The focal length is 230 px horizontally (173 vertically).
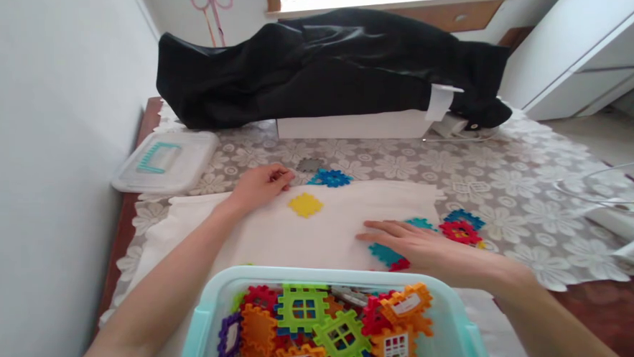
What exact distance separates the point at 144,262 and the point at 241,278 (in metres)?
0.227

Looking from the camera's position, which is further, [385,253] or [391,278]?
[385,253]

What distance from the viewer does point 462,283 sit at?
251 mm

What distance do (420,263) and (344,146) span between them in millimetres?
383

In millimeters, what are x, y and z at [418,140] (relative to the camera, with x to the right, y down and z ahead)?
(235, -115, 607)

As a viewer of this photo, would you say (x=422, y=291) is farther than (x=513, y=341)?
No

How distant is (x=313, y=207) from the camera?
0.411 meters

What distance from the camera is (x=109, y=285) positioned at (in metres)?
0.285

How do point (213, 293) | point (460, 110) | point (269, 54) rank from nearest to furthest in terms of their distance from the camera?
1. point (213, 293)
2. point (269, 54)
3. point (460, 110)

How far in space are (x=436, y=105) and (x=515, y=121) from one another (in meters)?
0.359

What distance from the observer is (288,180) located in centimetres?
42.6

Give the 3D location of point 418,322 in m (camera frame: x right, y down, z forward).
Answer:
(0.104, 0.194, 0.221)

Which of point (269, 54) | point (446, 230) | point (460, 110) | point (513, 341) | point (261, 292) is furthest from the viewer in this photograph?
point (460, 110)

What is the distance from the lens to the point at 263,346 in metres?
0.196

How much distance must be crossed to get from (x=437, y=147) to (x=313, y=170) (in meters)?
0.308

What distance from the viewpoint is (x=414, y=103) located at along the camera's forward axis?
47.2 centimetres

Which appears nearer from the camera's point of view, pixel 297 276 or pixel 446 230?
pixel 297 276

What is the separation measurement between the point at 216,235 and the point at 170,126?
0.491 meters

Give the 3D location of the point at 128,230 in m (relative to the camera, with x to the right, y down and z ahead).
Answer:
(-0.340, 0.122, 0.354)

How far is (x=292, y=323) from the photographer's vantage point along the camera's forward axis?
199 millimetres

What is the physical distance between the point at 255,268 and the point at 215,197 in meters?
0.249

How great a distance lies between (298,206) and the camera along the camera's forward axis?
0.409 m

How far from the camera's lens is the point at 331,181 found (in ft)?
1.535
